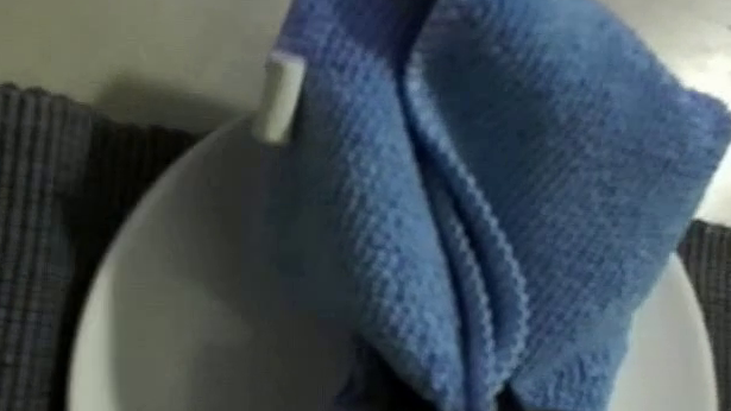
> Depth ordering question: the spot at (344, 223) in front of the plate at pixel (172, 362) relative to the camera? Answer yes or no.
yes
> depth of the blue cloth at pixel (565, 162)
14.9 centimetres
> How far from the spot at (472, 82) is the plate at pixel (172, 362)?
7.7 centimetres
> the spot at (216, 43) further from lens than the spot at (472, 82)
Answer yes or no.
yes
